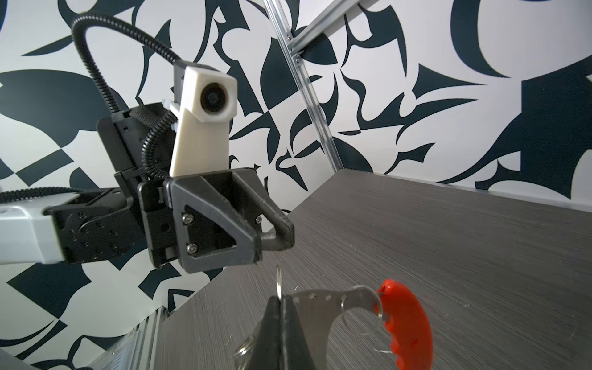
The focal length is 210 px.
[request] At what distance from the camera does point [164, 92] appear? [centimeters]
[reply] That's 54.2 cm.
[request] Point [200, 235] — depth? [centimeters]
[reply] About 15.0 cm from the camera.
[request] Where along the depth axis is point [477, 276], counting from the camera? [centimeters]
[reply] 29.3 cm from the camera.
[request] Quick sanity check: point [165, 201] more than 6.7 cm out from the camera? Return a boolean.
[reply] true
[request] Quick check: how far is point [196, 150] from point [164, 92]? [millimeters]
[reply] About 500 mm, straight-line.
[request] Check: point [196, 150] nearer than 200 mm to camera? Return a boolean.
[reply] true
